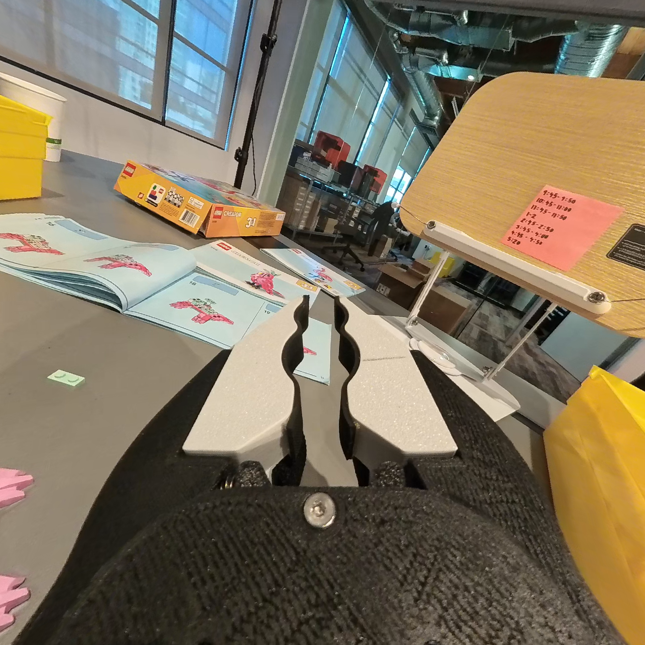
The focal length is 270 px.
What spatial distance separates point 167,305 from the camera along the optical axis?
269 millimetres

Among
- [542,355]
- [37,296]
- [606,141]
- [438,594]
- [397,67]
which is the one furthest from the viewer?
[397,67]

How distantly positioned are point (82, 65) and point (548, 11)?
3.385m

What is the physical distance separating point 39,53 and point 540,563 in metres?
3.297

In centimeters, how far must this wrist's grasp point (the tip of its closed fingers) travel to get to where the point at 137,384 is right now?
14.2

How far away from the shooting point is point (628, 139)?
0.284 m

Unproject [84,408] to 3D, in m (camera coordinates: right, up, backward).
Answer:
(-0.140, -0.051, -0.159)

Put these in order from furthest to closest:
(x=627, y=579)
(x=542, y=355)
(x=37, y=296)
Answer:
(x=542, y=355), (x=37, y=296), (x=627, y=579)

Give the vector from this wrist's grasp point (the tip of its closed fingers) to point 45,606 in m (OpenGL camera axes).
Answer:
(-0.044, -0.059, 0.110)

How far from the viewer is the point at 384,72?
4510mm

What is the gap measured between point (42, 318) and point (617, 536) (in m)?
0.411

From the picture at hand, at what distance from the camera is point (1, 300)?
200 mm

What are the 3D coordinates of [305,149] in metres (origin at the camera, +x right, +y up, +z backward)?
(-0.228, 2.320, -3.639)

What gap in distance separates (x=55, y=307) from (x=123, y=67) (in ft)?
10.559

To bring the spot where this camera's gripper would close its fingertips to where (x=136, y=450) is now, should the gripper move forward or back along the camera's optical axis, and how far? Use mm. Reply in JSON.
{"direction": "back", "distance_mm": 89}

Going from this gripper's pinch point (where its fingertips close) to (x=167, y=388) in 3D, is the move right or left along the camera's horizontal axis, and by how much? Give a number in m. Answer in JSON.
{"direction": "left", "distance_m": 0.109}

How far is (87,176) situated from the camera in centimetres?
52.1

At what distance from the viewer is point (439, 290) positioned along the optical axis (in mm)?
2757

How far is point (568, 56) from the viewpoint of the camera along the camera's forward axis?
2697 millimetres

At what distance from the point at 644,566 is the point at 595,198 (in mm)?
328

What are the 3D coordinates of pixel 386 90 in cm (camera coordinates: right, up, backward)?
(114.7, 413.6, -482.5)

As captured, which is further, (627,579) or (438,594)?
(627,579)

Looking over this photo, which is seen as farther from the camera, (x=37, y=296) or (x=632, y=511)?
(x=37, y=296)

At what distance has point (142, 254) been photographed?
0.952ft

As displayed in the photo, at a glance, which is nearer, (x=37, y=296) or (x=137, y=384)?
(x=137, y=384)

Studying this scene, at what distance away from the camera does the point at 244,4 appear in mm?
2647

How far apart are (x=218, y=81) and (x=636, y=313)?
384.5cm
